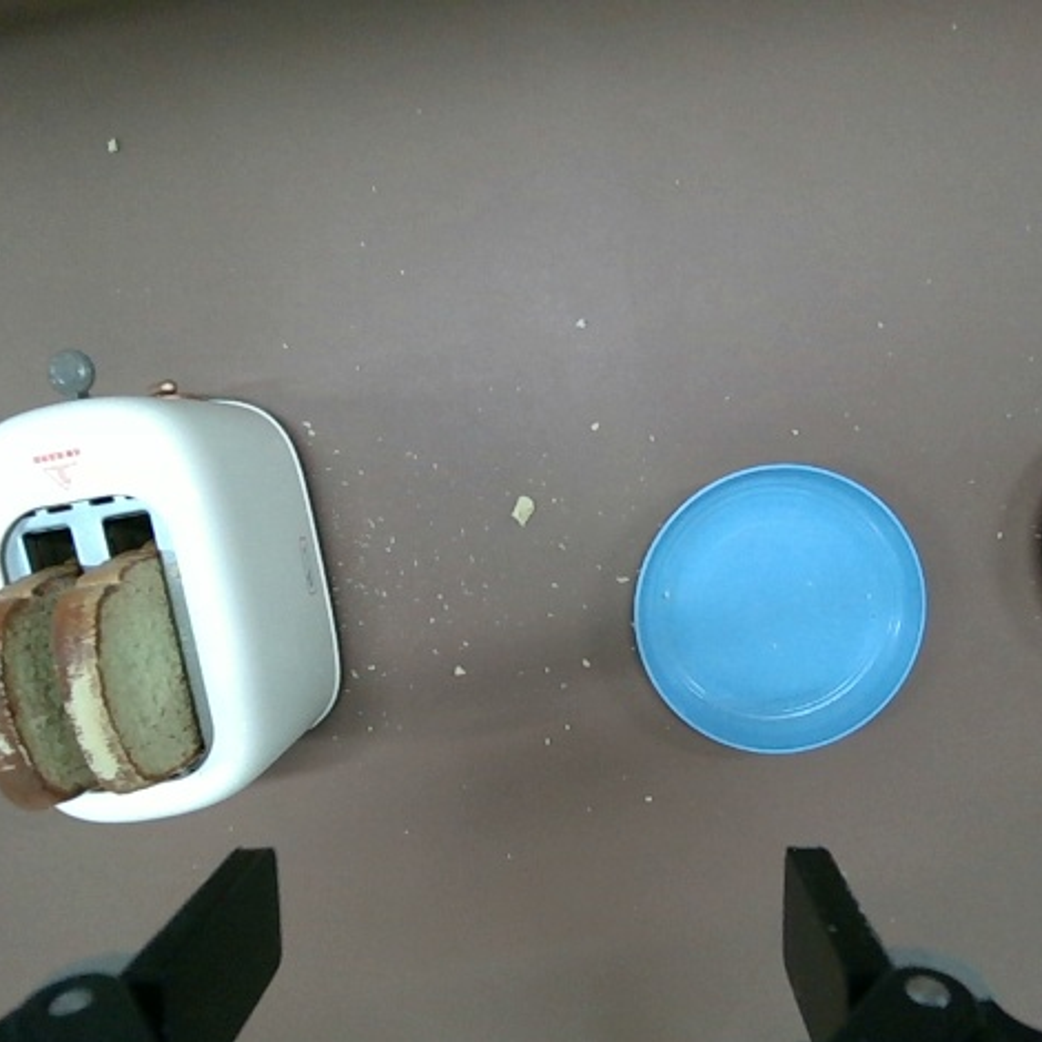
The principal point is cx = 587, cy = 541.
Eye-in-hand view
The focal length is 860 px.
What are the camera-frame x, y, z coordinates of the toaster, in centimetres? The axes are x right, y down, z forward.
Answer:
(-25.2, -3.2, 42.7)
Estimate the offset from the camera to the slice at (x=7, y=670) in centimetres, expressed along x right, y down, z forward.
Answer:
(-25.3, 5.6, 37.1)
